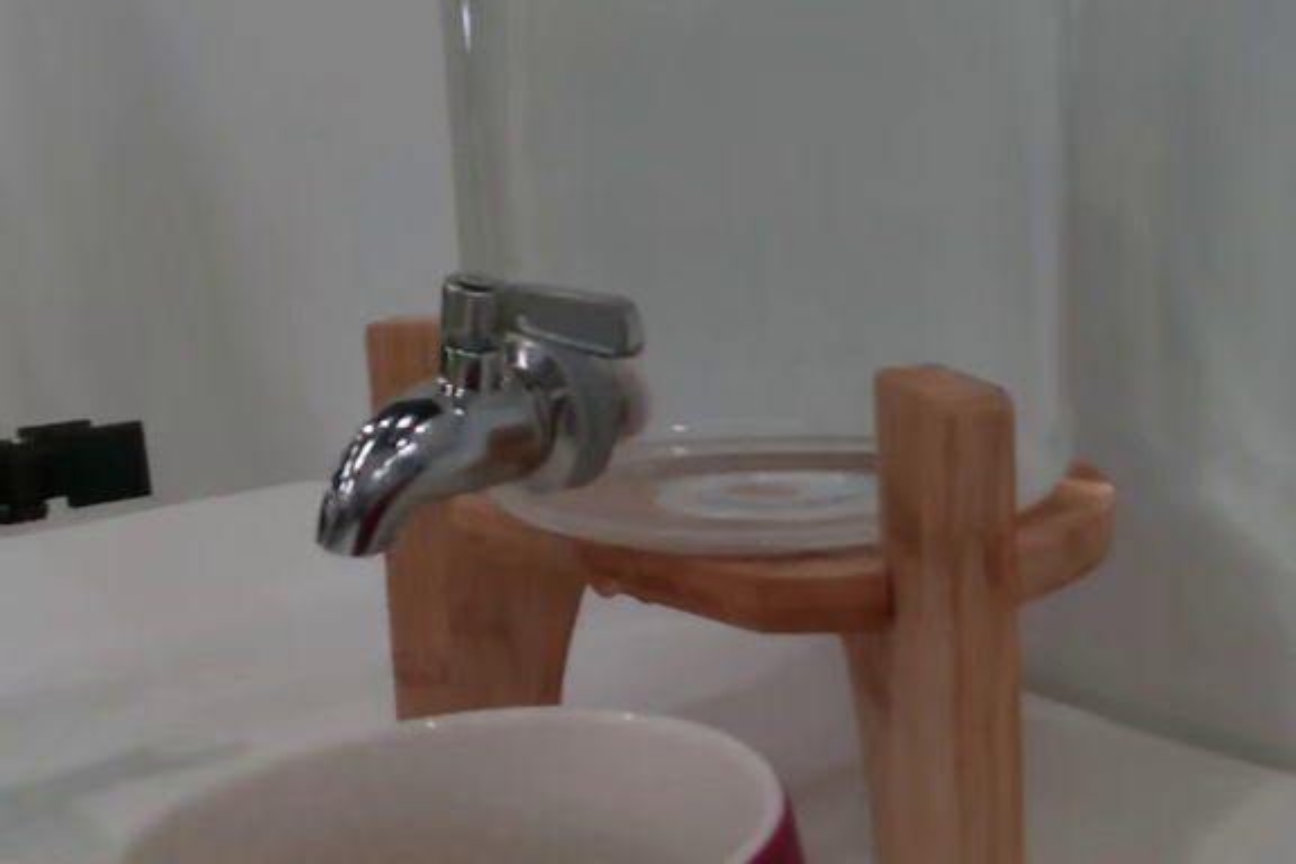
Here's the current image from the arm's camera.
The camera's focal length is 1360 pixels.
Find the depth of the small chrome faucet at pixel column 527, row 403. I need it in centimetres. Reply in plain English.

Along the camera's viewing axis, the small chrome faucet at pixel column 527, row 403 is 28.7 cm out.

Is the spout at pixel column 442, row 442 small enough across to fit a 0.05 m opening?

Yes.

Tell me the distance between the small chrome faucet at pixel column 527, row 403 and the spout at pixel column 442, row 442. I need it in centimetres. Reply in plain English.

The segment joining the small chrome faucet at pixel column 527, row 403 and the spout at pixel column 442, row 442 has a length of 2.0 cm.

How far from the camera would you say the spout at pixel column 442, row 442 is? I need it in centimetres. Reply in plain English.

Seen from the camera, the spout at pixel column 442, row 442 lies at a depth of 27.6 cm.

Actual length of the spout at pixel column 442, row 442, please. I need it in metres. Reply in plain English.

The maximum extent of the spout at pixel column 442, row 442 is roughly 0.047 m.

